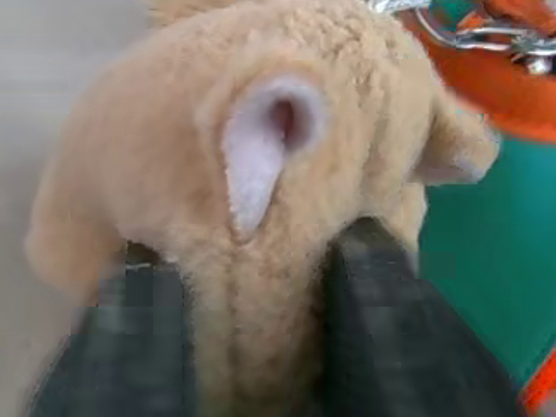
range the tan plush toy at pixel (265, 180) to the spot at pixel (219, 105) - 1.0cm
